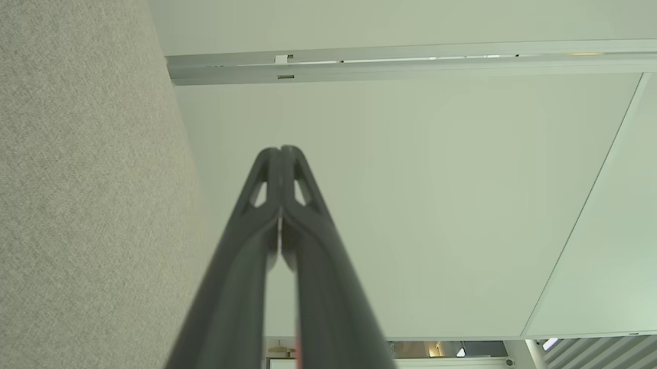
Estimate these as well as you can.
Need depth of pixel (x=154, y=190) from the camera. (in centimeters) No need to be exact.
33 cm
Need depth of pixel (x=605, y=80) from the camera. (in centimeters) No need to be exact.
77 cm
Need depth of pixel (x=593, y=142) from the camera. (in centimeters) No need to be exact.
88 cm
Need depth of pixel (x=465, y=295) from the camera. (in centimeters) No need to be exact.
121 cm
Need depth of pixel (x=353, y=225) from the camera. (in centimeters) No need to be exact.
100 cm
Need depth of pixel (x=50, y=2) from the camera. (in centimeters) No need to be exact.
18 cm
